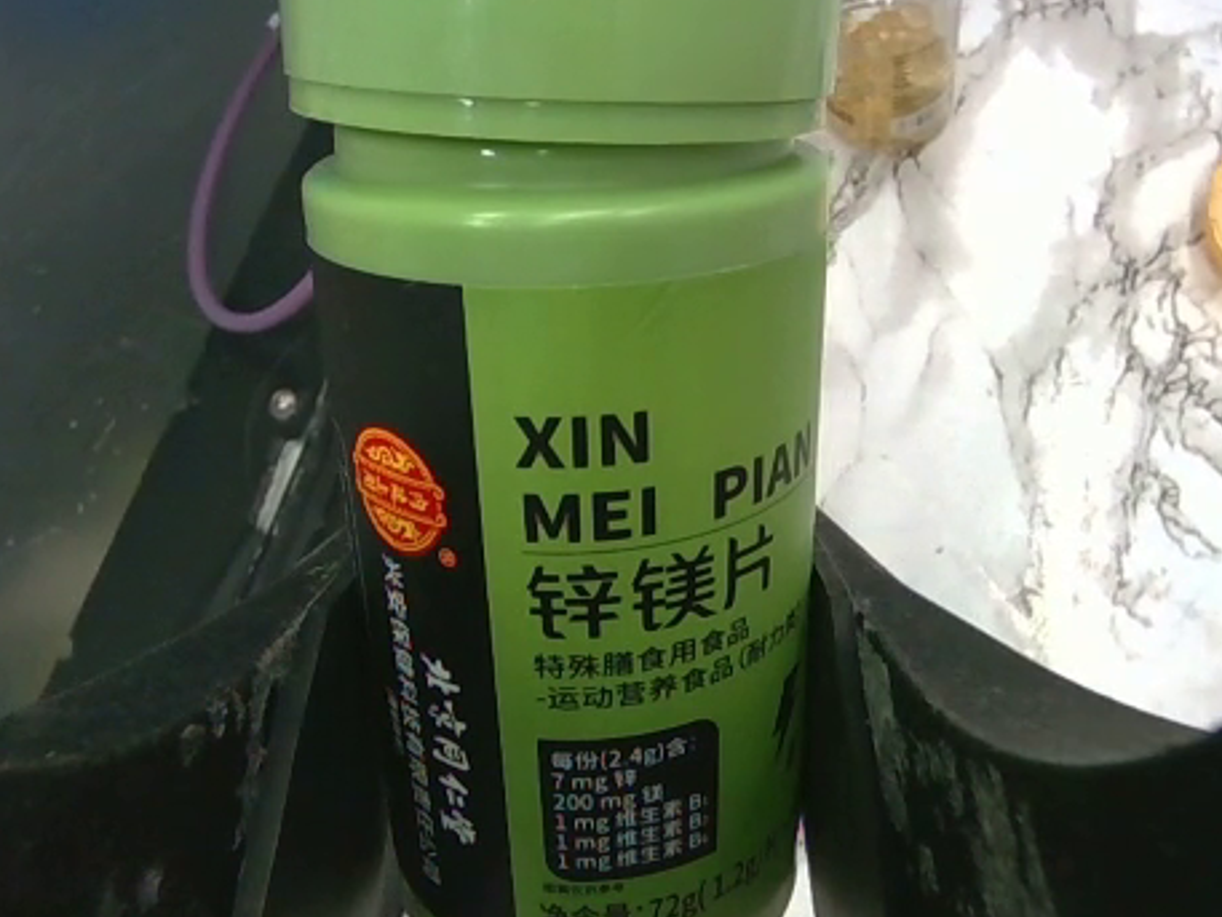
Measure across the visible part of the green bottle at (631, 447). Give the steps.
Actual size ≈ 4.3 cm
Edge pixels: (342, 438), (813, 454)
Size in pixels = sqrt((813 - 342)^2 + (454 - 438)^2) = 471 px
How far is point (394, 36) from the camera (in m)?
0.08
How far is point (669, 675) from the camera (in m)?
0.10
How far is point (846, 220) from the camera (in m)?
0.40
